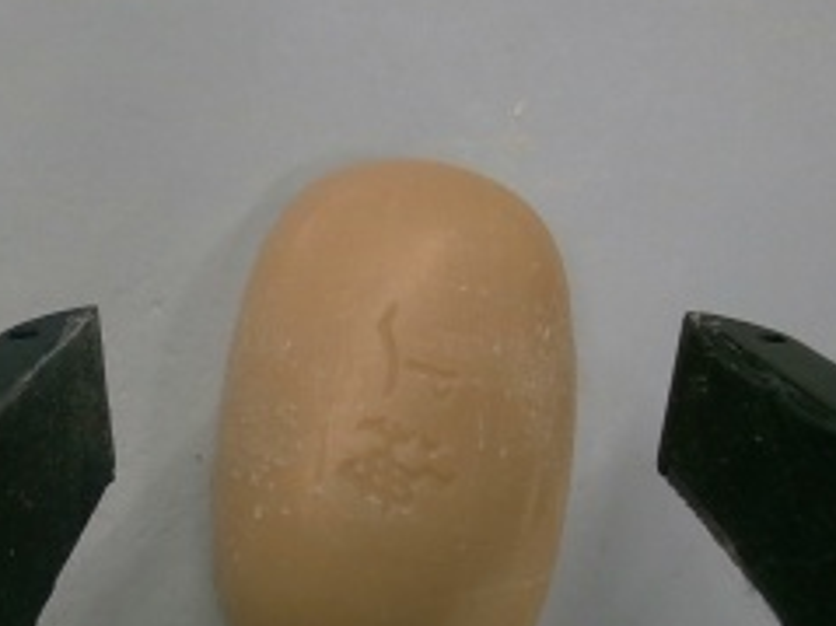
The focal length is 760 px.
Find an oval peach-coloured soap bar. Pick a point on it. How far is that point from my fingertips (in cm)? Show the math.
Where the fingertips would meet: pixel (373, 341), depth ≈ 10.8 cm
Oval peach-coloured soap bar: pixel (397, 410), depth ≈ 11.6 cm
Ahead = object depth - fingertip depth = 11.6 - 10.8 = 0.8 cm
Right of the fingertips ≈ 0.4 cm
Down from the fingertips ≈ 1.0 cm
Distance = √(ahead² + right² + down²) = √(0.8² + 0.4² + 1.0²) = 1.3 cm
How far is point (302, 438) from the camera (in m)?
0.118
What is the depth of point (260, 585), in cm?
11.8
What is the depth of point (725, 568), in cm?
14.1
